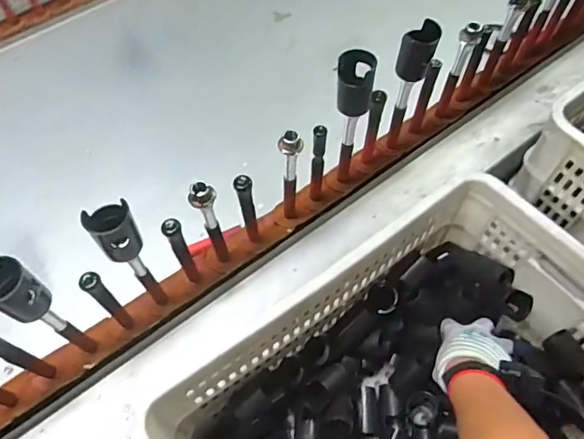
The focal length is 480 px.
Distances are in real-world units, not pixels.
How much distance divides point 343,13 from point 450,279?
0.558 metres

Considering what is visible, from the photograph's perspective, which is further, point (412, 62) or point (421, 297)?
point (421, 297)

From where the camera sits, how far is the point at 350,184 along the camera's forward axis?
71.9 centimetres

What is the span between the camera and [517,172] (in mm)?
842

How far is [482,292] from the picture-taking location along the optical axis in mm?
701

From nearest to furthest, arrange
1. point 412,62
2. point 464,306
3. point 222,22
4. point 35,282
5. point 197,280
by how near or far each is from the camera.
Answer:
1. point 35,282
2. point 412,62
3. point 197,280
4. point 464,306
5. point 222,22

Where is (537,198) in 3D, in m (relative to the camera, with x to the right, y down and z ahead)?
(0.414, -0.035, 0.807)

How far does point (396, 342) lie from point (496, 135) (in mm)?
385

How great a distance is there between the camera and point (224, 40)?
37.58 inches

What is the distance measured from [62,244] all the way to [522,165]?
760mm

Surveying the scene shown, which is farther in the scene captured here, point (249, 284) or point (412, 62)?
point (249, 284)

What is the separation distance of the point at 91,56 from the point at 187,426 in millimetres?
705

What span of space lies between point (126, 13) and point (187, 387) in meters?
0.773

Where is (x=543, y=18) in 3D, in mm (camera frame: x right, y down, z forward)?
(422, -337, 803)

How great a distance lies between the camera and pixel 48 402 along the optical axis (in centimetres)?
59.3

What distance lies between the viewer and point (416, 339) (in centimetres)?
73.0

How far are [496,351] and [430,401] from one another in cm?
15.0

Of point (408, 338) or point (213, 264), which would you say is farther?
point (408, 338)

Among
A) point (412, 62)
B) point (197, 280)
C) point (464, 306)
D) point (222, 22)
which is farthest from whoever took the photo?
point (222, 22)

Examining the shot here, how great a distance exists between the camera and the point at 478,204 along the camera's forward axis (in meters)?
0.665

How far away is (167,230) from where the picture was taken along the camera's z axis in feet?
1.732

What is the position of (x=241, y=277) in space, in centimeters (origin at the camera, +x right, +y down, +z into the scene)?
(-7.1, 8.1, 67.6)

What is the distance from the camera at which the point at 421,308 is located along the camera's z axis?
0.720 meters
